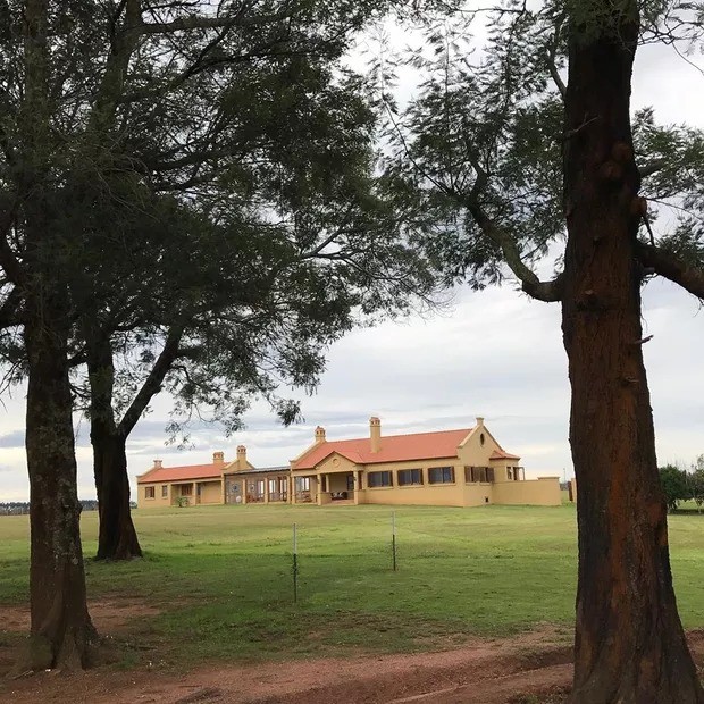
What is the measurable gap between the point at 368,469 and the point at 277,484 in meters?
10.4

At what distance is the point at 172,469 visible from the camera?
76062 millimetres

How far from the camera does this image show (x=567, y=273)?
6789 millimetres

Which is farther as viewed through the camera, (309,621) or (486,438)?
(486,438)

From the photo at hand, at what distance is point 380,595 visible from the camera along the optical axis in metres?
14.5

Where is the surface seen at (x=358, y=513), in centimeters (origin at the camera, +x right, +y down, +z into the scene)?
(33, 864, 4459)

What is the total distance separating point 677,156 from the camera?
8758mm

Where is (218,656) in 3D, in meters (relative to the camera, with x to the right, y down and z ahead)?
(-1.62, 3.70, 10.12)

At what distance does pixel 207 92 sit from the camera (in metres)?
11.0

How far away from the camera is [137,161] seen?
9305 mm

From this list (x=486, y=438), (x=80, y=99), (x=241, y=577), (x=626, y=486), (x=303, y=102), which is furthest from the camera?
(x=486, y=438)

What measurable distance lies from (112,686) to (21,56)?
22.9ft

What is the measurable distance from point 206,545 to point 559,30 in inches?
936

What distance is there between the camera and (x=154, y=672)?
30.7 feet

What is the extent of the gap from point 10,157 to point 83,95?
1.45 m

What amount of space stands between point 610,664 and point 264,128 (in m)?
7.73

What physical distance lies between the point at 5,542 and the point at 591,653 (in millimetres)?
29173

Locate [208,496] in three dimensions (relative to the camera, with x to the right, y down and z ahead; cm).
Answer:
(-1244, 1254, 7231)

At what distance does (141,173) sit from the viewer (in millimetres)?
9930

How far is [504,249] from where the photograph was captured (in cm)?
803

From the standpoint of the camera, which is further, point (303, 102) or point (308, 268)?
point (308, 268)

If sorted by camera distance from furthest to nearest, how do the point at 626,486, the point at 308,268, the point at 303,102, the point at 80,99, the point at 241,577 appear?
the point at 241,577 > the point at 308,268 > the point at 303,102 > the point at 80,99 > the point at 626,486
